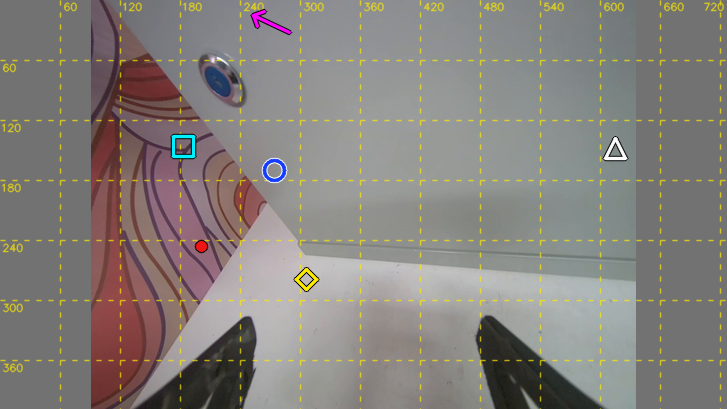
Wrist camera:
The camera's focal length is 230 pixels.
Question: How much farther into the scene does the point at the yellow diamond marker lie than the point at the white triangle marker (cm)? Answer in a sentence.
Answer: The point at the yellow diamond marker is farther by 14.2 cm.

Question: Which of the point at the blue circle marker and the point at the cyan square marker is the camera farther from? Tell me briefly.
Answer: Probably the point at the cyan square marker.

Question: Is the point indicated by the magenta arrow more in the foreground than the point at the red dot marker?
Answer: Yes.

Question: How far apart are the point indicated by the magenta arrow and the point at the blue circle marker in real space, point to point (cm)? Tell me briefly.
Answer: Roughly 9.5 cm.

